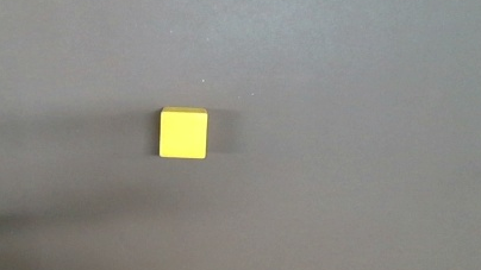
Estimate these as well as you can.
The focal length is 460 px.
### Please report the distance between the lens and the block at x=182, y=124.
49.0 centimeters.

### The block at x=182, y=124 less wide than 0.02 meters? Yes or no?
No.

